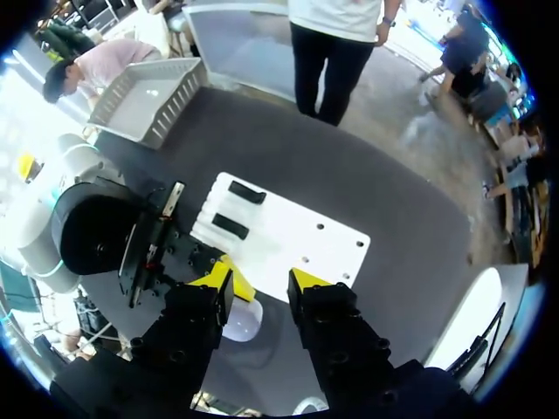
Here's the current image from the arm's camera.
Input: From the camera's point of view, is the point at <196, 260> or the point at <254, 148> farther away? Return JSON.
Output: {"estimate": "point at <254, 148>"}
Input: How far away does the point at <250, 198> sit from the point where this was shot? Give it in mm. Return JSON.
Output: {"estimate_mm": 300}
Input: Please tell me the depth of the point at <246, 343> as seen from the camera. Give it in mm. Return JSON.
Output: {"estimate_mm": 270}
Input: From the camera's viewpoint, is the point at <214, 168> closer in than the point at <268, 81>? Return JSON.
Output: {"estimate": true}
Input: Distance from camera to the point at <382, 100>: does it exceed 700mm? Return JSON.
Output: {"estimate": true}
